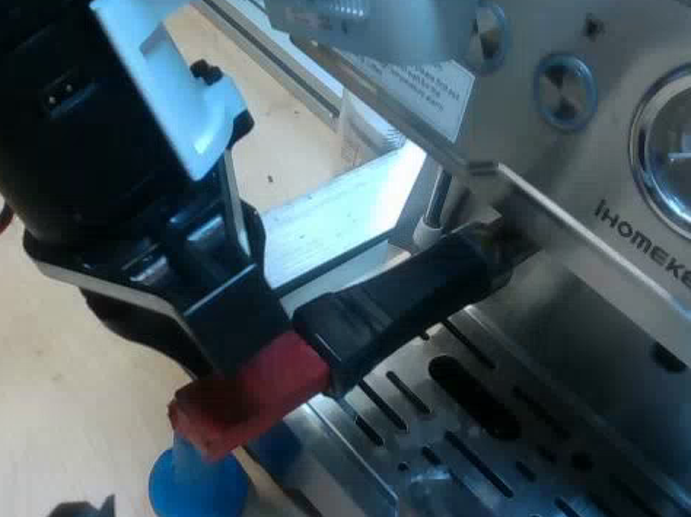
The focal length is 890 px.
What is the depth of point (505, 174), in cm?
26.9
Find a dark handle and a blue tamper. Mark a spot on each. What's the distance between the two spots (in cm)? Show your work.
Dark handle: pixel (400, 305), depth ≈ 29.2 cm
Blue tamper: pixel (198, 487), depth ≈ 43.3 cm
Offset across the image ≈ 10.9 cm
Depth offset = 43.3 - 29.2 = 14.1 cm
Distance = √(offset across the image² + depth offset²) = √(10.9² + 14.1²) = 17.8 cm
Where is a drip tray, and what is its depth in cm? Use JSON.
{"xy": [487, 421], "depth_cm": 43.8}
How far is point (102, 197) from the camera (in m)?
0.224
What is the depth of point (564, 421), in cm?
43.9
